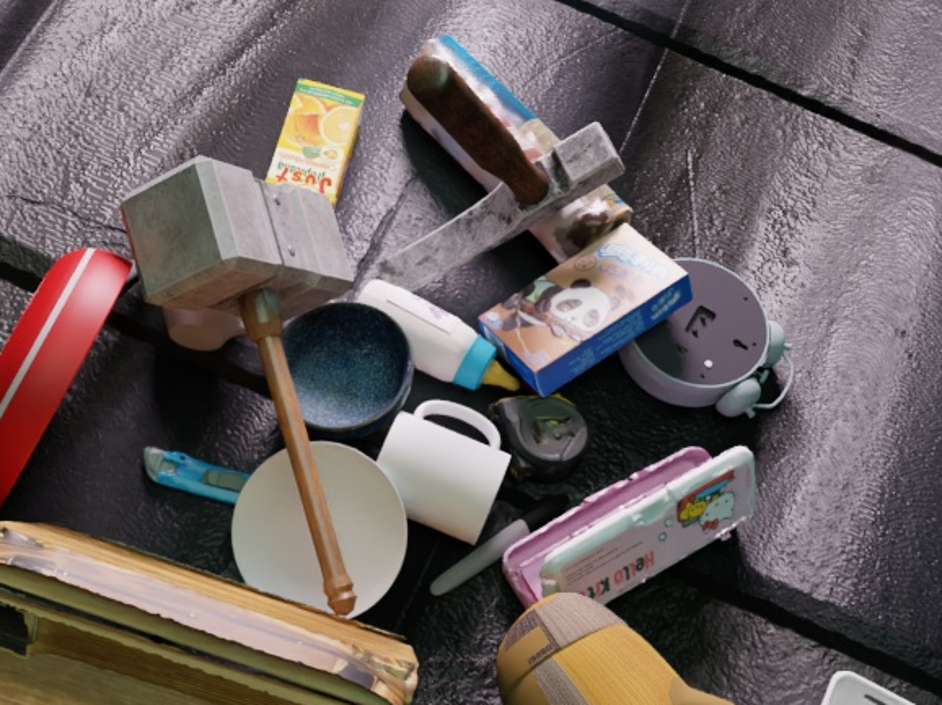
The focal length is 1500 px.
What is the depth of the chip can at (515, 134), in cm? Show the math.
Opposite edges: (415, 57), (599, 240)
True span parallel to the image plane ≈ 22.2 cm
Apparent span = √((599 - 415)² + (240 - 57)²) = 260 px
Distance from the camera = focal length × true span / apparent span = 1500 × 22.2 / 260 = 128.1 cm
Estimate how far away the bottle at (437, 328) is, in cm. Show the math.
Opposite edges: (355, 297), (520, 387)
True span parallel to the image plane ≈ 15.1 cm
Apparent span = √((520 - 355)² + (387 - 297)²) = 188 px
Distance from the camera = focal length × true span / apparent span = 1500 × 15.1 / 188 = 120.5 cm
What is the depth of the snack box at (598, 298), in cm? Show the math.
Opposite edges: (509, 366), (674, 260)
True span parallel to the image plane ≈ 15.8 cm
Apparent span = √((674 - 509)² + (366 - 260)²) = 196 px
Distance from the camera = focal length × true span / apparent span = 1500 × 15.8 / 196 = 120.9 cm
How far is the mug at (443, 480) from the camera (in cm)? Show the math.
Opposite edges: (466, 405), (418, 523)
True span parallel to the image plane ≈ 9.8 cm
Apparent span = √((466 - 418)² + (523 - 405)²) = 127 px
Distance from the camera = focal length × true span / apparent span = 1500 × 9.8 / 127 = 115.7 cm
